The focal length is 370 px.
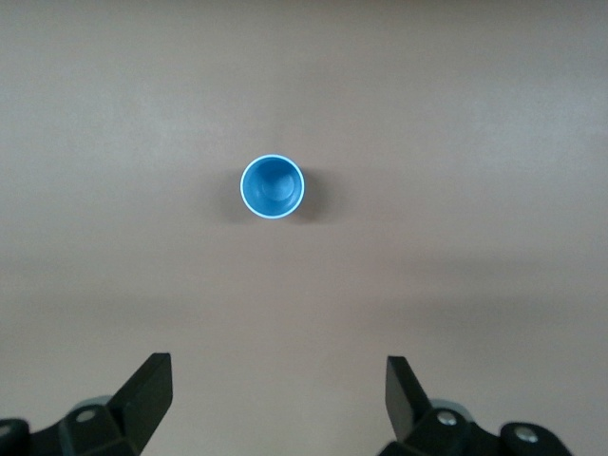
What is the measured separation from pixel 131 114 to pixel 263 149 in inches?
8.07

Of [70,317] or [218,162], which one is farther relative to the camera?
[70,317]

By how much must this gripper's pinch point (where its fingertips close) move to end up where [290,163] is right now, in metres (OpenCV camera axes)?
(-0.010, -0.143, 0.302)

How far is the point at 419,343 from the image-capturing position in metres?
0.585

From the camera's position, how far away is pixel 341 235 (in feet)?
1.853

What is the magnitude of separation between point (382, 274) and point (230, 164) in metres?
0.287

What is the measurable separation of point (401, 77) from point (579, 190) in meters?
0.315

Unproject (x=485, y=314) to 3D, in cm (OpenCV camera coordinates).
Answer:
(28.3, 13.5, 57.5)

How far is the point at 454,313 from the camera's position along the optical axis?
1.892 ft

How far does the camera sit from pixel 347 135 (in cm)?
54.3

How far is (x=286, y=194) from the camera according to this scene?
557 mm

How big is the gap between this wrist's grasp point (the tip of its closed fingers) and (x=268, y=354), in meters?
0.458

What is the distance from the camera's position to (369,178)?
55.1 cm

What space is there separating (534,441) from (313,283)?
488mm

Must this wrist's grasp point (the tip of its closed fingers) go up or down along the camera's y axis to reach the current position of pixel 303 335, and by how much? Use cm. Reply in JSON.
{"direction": "down", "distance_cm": 11.1}

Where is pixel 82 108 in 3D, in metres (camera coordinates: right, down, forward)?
(-0.337, -0.182, 0.548)

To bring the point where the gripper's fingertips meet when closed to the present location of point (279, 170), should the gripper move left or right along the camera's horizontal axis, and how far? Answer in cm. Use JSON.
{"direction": "left", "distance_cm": 2.9}

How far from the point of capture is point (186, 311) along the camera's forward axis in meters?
0.589

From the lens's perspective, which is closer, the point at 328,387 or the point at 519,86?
the point at 519,86

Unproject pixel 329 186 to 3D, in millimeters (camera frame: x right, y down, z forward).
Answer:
(34, -64, 555)

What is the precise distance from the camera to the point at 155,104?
1.784 ft

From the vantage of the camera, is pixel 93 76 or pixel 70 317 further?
pixel 70 317

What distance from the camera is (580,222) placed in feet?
1.806

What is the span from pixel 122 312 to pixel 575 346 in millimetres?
728

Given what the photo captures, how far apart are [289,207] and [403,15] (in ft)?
1.042
